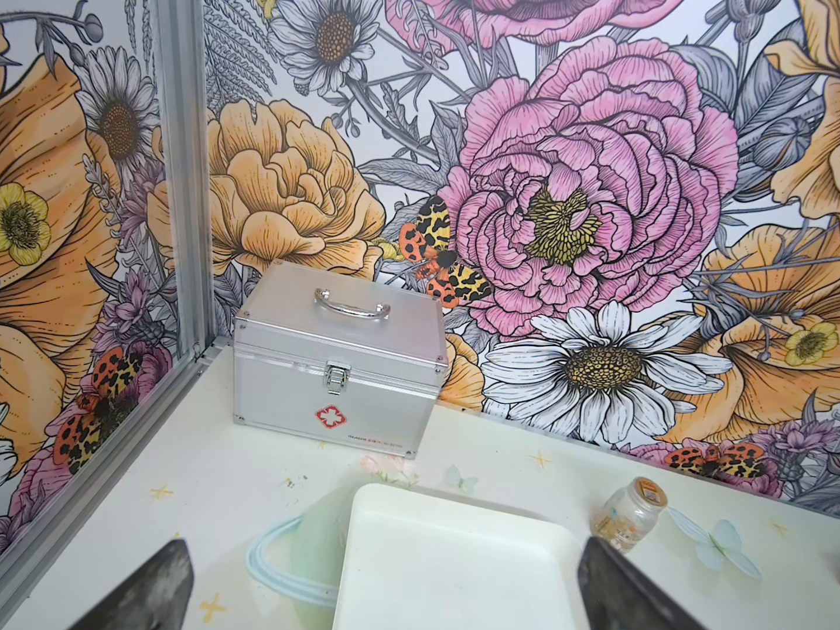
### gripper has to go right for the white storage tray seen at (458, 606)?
Yep

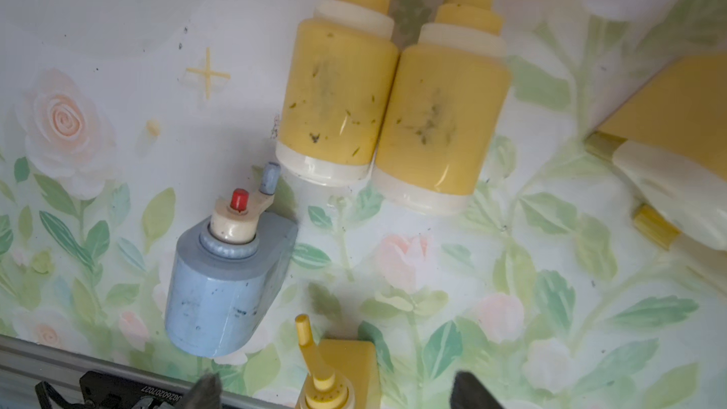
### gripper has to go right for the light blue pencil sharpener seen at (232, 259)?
Nope

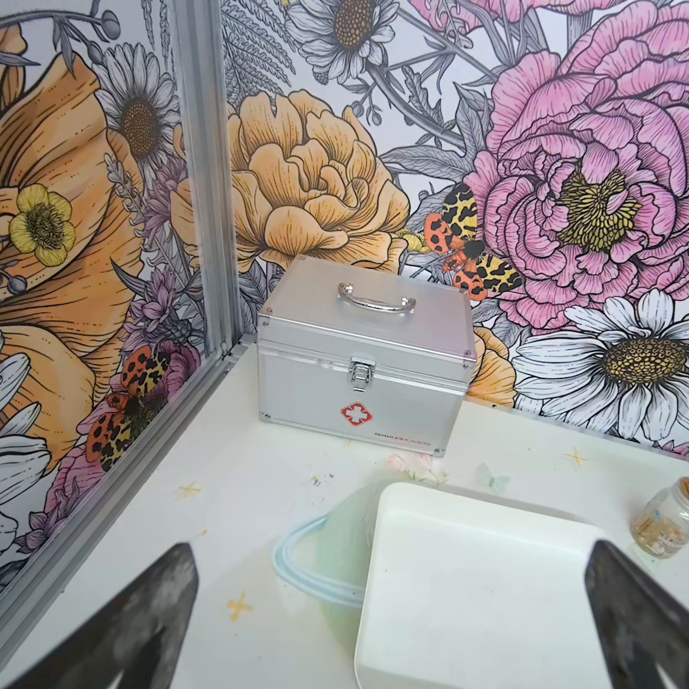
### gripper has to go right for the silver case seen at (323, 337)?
Nope

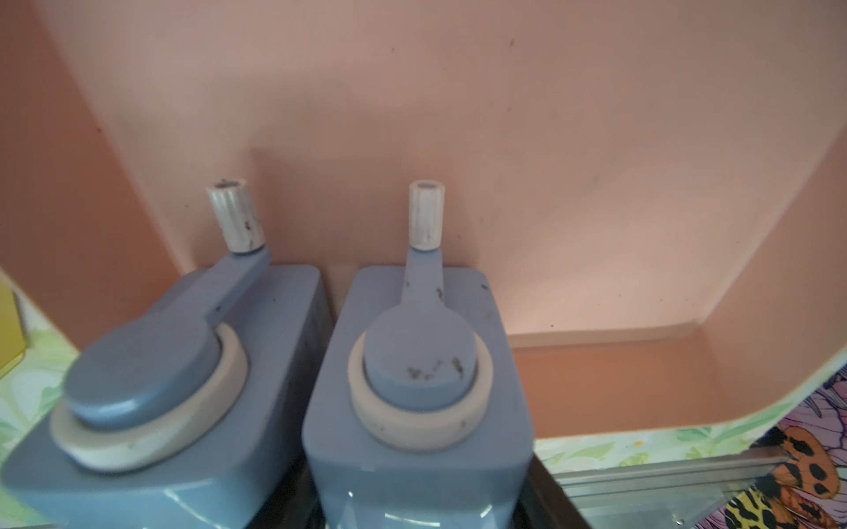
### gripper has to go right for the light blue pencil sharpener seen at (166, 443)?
Nope

